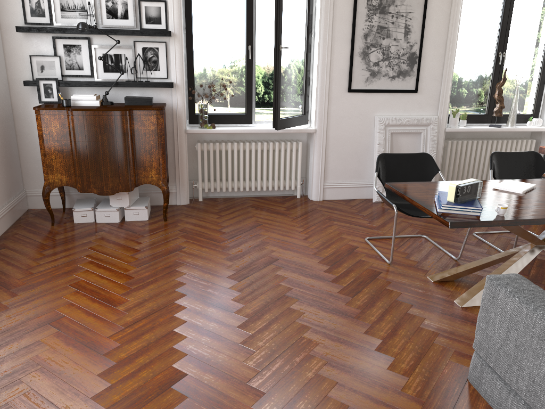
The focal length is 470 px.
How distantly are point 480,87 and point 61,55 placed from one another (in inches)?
201

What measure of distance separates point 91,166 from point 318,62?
9.13 ft

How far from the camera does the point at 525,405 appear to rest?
220 cm

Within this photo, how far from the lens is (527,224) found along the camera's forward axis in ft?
9.86

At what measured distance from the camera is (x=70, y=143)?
4.67 metres

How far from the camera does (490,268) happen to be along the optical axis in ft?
13.5

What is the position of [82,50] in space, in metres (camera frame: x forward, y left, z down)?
(4.99, 2.01, -1.73)

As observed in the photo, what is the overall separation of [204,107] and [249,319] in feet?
10.0

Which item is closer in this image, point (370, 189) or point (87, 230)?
point (87, 230)

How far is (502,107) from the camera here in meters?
6.10

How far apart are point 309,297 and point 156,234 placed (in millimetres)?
1917

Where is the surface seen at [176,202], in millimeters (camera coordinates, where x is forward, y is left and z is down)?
(5690, 1158, -153)

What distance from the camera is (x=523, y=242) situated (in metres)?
4.73

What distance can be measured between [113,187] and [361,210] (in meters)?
2.81

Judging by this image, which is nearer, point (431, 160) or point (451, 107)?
point (431, 160)

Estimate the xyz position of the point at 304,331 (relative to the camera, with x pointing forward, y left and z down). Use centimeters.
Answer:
(309, -21, 76)

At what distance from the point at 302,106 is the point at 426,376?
3.86 metres

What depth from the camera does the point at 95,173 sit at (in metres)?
4.75

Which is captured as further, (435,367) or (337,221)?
(337,221)

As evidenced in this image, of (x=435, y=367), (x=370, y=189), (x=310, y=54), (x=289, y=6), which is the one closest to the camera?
(x=435, y=367)

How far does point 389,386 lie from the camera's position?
258 centimetres

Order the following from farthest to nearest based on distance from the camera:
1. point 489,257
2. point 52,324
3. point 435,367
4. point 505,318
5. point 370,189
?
point 370,189 → point 489,257 → point 52,324 → point 435,367 → point 505,318

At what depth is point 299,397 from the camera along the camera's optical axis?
2.48 m
